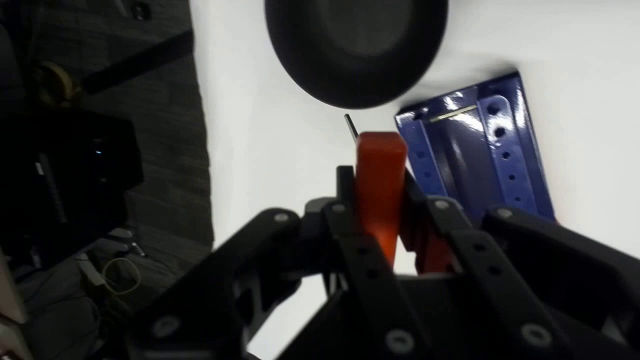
[INFO] which farther pixel [184, 269] or pixel [552, 34]: pixel [184, 269]
[INFO] pixel [324, 224] camera depth: 12.2 cm
[INFO] measured depth of pixel [360, 235]: 10.3 cm
[INFO] sensor-to-pixel [470, 79] distance: 40.1 cm
[INFO] lens-to-pixel [592, 77] distance: 35.1 cm
[INFO] Distance (pixel [324, 224], pixel [184, 269]): 210.2 cm
[INFO] distance pixel [360, 235] to pixel [152, 227]: 213.8 cm
